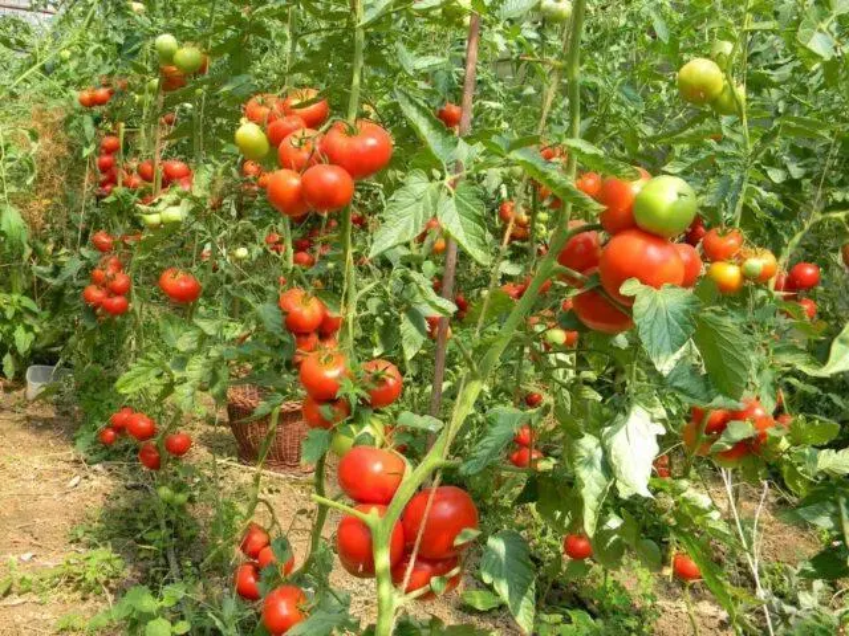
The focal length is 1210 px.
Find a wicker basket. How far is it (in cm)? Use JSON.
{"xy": [259, 431], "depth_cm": 355.2}
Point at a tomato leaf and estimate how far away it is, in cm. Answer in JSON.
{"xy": [590, 478], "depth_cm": 139.4}
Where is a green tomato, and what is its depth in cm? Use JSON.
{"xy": [665, 206], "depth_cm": 130.7}
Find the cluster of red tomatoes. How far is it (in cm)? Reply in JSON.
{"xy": [719, 425], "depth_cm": 197.0}
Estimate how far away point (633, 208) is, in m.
1.34
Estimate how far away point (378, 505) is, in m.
1.52
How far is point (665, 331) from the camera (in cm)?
127.5
